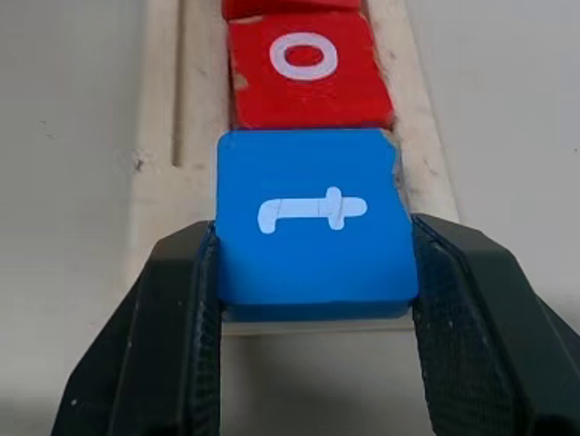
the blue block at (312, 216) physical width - 3.0 cm
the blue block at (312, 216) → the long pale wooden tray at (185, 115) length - 4.5 cm
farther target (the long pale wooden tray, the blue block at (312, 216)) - the long pale wooden tray
